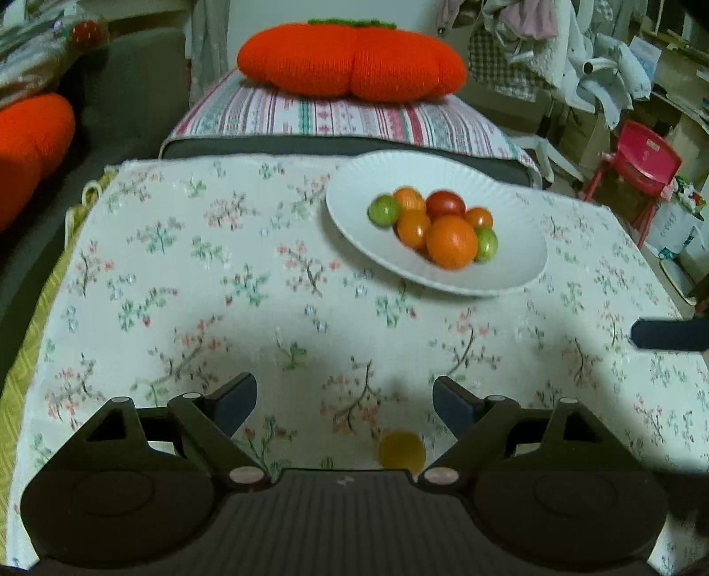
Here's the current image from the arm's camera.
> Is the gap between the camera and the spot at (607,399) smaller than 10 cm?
No.
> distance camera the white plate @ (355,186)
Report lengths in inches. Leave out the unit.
11.8
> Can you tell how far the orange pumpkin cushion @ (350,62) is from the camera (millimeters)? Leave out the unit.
337
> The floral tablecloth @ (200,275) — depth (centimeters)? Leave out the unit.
25.0
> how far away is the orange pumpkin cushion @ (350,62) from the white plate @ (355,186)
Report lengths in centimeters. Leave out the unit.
19.8
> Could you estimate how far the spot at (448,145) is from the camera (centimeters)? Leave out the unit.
40.5
